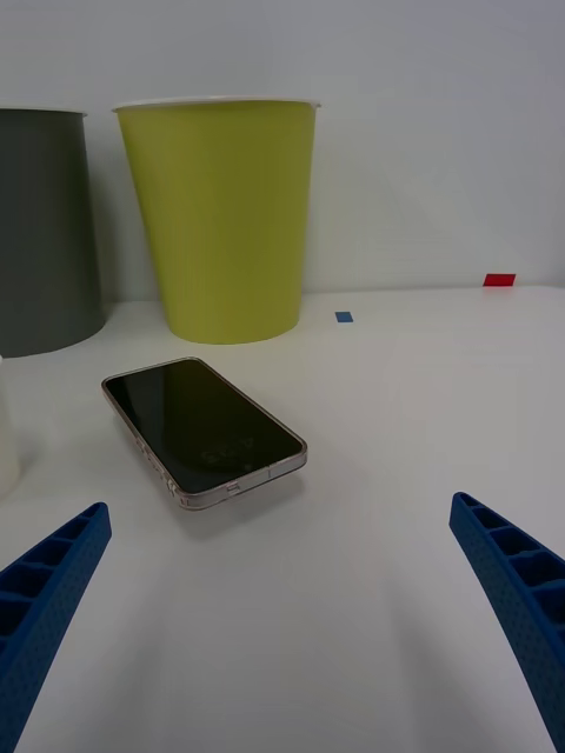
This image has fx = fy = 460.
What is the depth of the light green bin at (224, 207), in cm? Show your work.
Physical span ≈ 22.9 cm
Edge pixels: (215, 98), (215, 342)
Span in pixels = 342 − 98 = 244 px
Distance = focal length × physical span / span in pixels = 460 × 22.9 / 244 = 43.2 cm
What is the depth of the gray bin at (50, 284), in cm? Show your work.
Physical span ≈ 23.0 cm
Edge pixels: (51, 111), (51, 350)
Span in pixels = 350 − 111 = 239 px
Distance = focal length × physical span / span in pixels = 460 × 23.0 / 239 = 44.3 cm
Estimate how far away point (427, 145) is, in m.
0.57
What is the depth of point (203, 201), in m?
0.42
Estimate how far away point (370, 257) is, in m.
0.64
